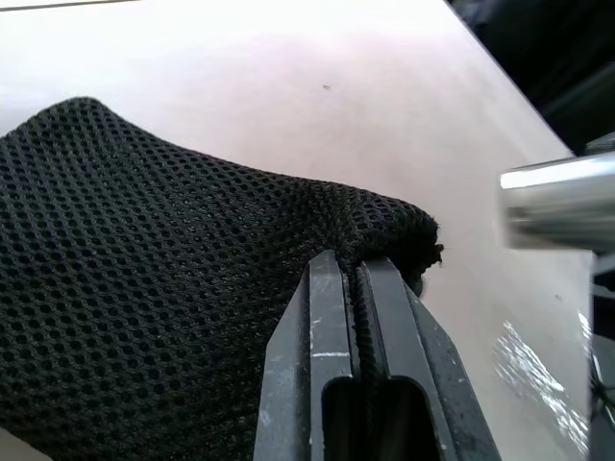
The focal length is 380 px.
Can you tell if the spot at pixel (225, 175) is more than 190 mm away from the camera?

no

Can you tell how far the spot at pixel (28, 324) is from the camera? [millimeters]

The distance between the camera and the spot at pixel (28, 324) comes out to 84 mm.

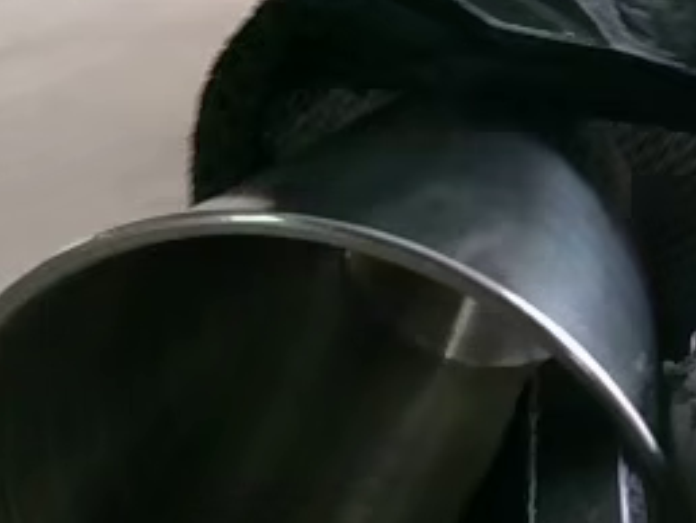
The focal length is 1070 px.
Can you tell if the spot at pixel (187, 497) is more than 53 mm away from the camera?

yes

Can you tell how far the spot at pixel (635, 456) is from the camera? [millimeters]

The distance between the camera and the spot at pixel (635, 456) comes out to 69 mm.

